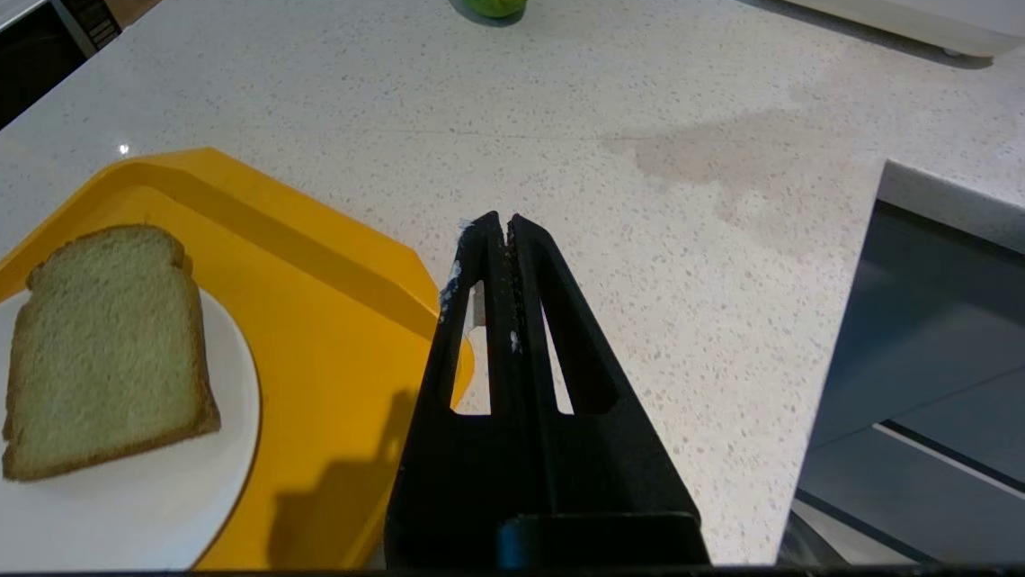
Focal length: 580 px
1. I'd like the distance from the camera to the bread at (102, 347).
32.9 cm
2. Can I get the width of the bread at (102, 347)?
11.0 cm
